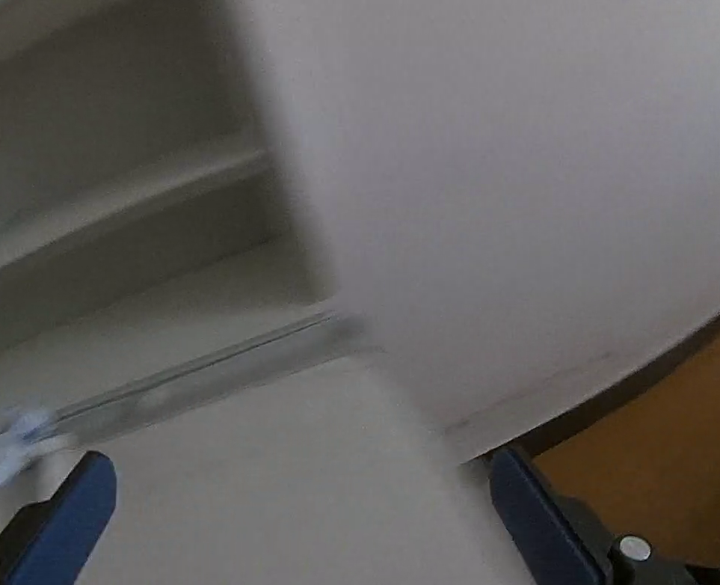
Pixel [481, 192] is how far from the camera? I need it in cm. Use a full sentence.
The distance between the lens and pixel [481, 192] is 60.1 centimetres.

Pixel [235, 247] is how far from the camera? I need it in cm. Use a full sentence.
The distance between the lens and pixel [235, 247] is 47.4 centimetres.

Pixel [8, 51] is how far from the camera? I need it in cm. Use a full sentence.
The distance between the lens and pixel [8, 51] is 29.5 centimetres.

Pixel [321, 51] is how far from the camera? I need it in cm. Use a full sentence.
The distance between the lens and pixel [321, 51] is 44.5 centimetres.

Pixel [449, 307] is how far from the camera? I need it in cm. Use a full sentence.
The distance between the lens and pixel [449, 307] is 68.0 centimetres.

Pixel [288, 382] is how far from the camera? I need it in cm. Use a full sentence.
The distance between the lens and pixel [288, 382] is 28.3 centimetres.

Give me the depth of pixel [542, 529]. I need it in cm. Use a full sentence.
The estimated depth of pixel [542, 529] from the camera is 8.2 centimetres.

